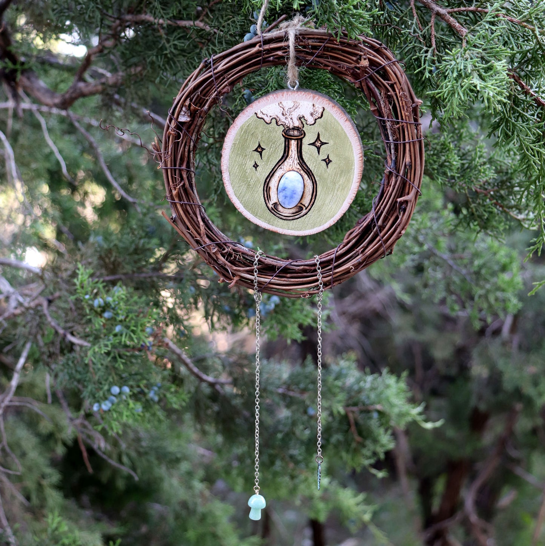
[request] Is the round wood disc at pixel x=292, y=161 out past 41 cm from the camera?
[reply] yes
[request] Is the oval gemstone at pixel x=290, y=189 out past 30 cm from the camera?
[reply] yes
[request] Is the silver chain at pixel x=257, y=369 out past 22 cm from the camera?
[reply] yes
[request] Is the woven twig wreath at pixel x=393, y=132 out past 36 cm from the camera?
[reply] yes
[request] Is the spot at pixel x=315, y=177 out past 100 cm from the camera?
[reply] no
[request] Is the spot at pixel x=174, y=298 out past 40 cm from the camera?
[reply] yes
